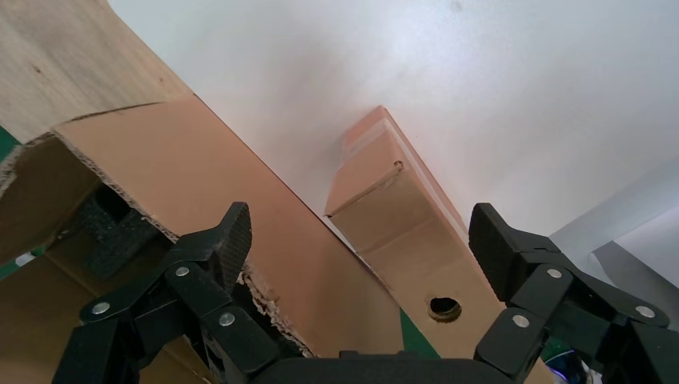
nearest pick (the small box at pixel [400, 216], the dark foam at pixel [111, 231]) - The small box
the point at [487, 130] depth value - 38.0 cm
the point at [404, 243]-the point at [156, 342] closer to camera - The point at [156, 342]
